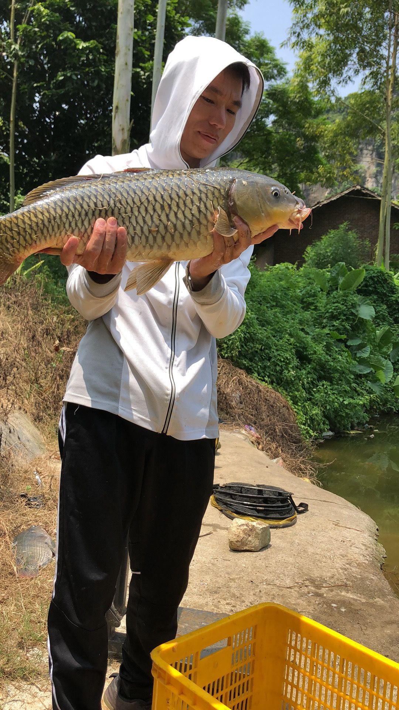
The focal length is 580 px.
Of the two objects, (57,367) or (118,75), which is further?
(118,75)

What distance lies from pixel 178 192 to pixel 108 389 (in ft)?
2.00

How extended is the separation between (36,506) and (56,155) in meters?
12.2

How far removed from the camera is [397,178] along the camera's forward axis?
7462 centimetres

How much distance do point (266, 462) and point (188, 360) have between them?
16.9ft

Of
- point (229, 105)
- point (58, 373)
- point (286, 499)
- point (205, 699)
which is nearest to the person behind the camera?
point (205, 699)

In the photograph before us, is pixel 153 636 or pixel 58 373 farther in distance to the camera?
pixel 58 373

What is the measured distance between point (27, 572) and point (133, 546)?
167cm

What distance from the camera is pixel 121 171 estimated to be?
5.85 ft

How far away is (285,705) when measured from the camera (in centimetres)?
232

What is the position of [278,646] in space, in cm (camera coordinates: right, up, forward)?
(25, -91, 181)

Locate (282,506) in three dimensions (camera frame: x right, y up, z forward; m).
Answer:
(0.72, -1.32, 5.07)

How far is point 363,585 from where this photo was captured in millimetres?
4039

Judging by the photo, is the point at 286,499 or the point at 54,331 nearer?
the point at 286,499

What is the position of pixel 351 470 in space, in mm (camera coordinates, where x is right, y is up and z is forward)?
(2178, -1645, 8289)

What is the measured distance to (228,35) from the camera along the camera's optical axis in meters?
23.0

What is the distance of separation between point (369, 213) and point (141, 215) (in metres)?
27.8

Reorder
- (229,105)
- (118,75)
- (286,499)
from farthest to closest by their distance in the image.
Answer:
(118,75), (286,499), (229,105)

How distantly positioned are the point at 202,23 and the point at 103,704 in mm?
24900

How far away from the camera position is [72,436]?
5.50 ft

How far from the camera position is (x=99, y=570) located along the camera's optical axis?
164cm

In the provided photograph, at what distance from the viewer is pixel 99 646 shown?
164cm

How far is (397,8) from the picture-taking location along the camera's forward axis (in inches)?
773
